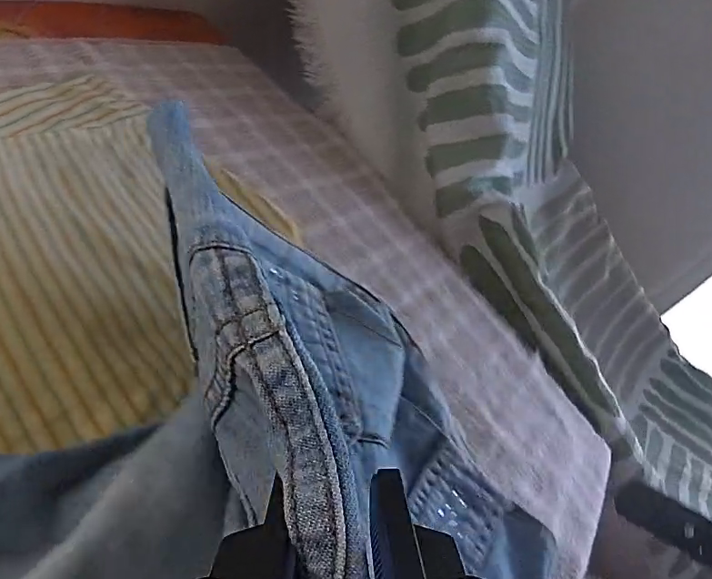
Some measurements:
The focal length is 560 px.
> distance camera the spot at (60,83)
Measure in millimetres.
321 mm
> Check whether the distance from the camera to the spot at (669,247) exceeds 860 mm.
Yes
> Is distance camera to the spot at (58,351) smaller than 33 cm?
Yes
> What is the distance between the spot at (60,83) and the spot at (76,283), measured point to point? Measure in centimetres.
17.7 cm
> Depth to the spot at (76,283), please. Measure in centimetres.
23.4 cm
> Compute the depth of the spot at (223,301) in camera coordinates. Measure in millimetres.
119 mm
